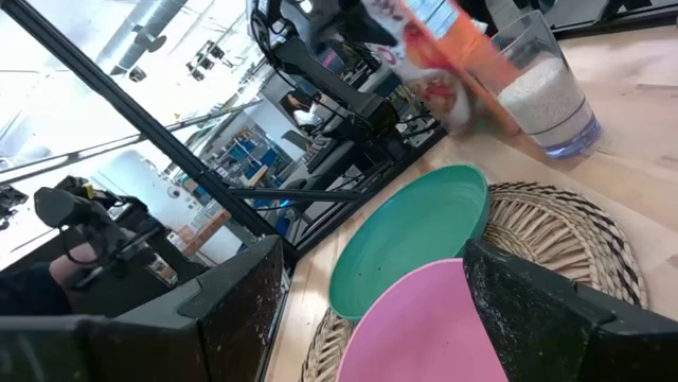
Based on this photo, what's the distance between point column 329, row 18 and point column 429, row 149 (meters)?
0.365 m
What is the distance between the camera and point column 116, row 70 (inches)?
143.7 in
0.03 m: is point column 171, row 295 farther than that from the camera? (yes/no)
yes
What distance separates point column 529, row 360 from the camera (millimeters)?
77 mm
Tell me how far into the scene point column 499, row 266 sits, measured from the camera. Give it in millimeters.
87 mm
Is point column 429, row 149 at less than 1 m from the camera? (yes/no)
yes
